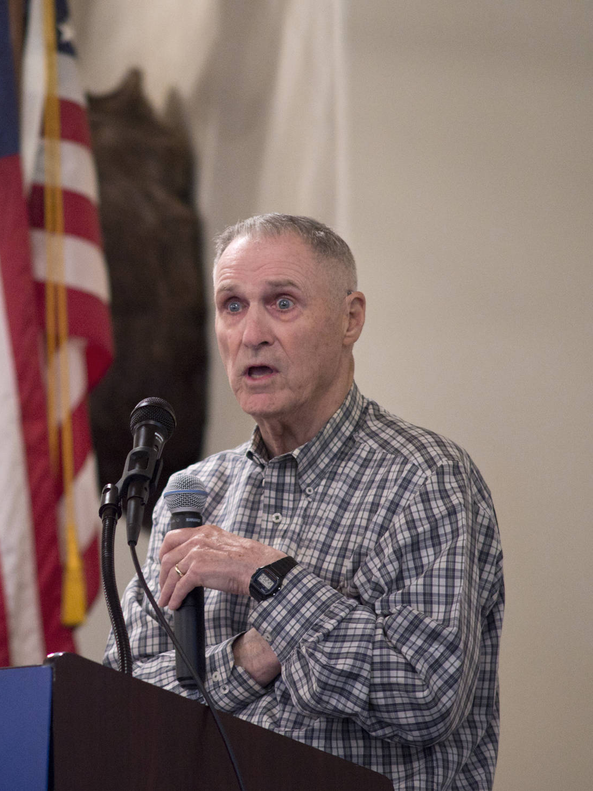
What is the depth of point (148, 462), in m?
6.249
